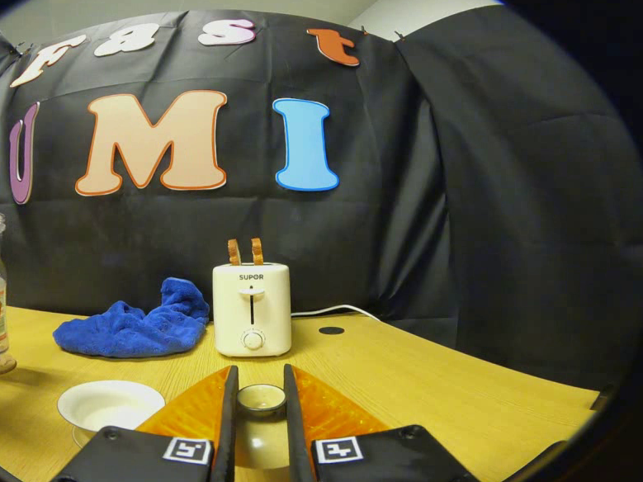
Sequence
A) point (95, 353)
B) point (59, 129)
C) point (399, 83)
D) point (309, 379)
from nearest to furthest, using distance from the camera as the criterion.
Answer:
point (309, 379), point (95, 353), point (59, 129), point (399, 83)

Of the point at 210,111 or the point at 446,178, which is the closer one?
the point at 210,111

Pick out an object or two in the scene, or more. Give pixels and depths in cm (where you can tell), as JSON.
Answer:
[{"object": "cup", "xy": [111, 404]}, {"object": "white toaster", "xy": [251, 310], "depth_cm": 38.9}, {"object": "wooden table", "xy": [436, 395], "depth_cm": 24.9}, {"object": "crumpled blue cloth", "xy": [130, 327], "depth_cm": 36.0}, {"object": "teacup lid", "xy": [260, 401], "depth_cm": 10.6}]

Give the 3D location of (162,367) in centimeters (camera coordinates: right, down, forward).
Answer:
(-22.9, 21.9, 30.2)

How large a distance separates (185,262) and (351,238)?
43.3 centimetres

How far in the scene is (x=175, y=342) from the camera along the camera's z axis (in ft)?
1.220

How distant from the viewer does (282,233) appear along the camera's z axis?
25.85 inches

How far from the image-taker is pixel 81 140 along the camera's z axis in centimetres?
43.1

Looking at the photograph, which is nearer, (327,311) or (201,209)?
(201,209)

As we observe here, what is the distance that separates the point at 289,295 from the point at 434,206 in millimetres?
552

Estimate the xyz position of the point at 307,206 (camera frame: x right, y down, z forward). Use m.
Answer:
(-0.034, -0.100, 0.679)

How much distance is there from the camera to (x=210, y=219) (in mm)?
588

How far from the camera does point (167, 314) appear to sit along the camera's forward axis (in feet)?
1.568

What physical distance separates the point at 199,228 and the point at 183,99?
407 millimetres

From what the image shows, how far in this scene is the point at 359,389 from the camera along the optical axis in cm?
28.6

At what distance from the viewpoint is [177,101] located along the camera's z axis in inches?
21.10

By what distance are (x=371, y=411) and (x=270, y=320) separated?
0.231m

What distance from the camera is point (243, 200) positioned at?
618mm
